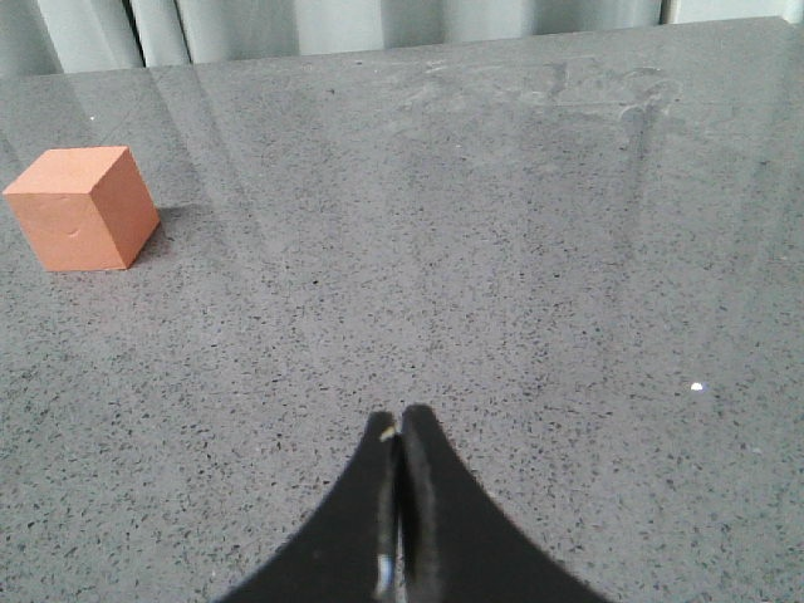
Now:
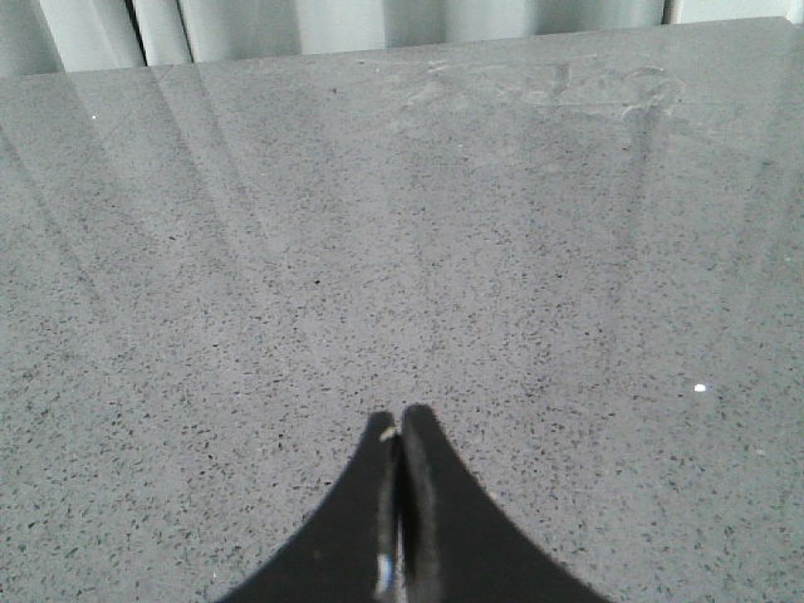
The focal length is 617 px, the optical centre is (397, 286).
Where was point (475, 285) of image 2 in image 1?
[473, 285]
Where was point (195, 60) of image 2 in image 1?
[193, 61]
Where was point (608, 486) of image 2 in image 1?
[605, 485]
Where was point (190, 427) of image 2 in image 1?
[189, 427]
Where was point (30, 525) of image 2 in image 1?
[30, 525]
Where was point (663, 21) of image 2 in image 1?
[661, 22]
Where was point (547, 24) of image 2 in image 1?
[544, 24]
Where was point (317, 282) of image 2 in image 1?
[315, 282]
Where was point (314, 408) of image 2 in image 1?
[312, 408]
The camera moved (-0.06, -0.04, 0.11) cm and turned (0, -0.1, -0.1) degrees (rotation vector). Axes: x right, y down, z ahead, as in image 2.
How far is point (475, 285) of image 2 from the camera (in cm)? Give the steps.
Match in image 1: (473, 285)
Lens distortion: small
Corrected for the turn = (473, 285) rotated by (0, 0.1, 0.1) degrees = (474, 285)
Disparity in x = 474 - 475 = -1 px, too small to triangulate
Estimated depth ≈ 37.1 cm
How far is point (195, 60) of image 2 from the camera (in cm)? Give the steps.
Match in image 1: (193, 61)
Lens distortion: small
Corrected for the turn = (193, 61) rotated by (0, 0.1, 0.1) degrees = (195, 61)
Disparity in y = 61 - 60 = 1 px, too small to triangulate
Estimated depth ≈ 72.6 cm
